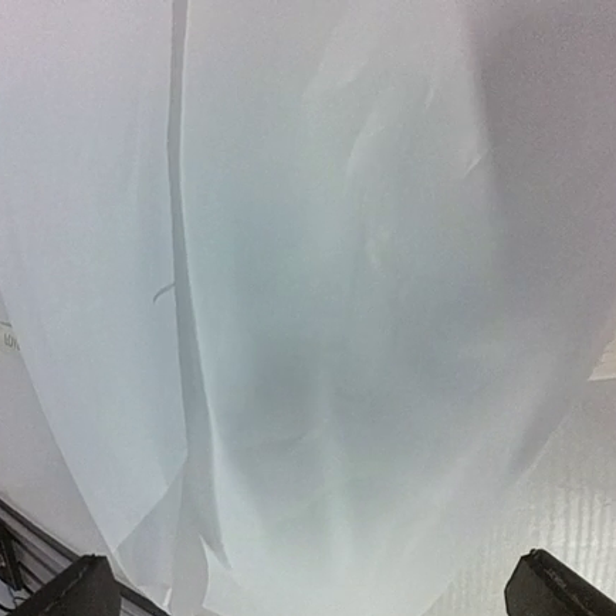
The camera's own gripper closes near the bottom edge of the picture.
Say the move that gets the fingers lined up with the paper at (337, 327).
Right: 7 mm, up: 16 mm
Tell me whether the jaws would still fall short of the paper at (337, 327) once pushed 200 mm along their axis. Answer yes or no.
No
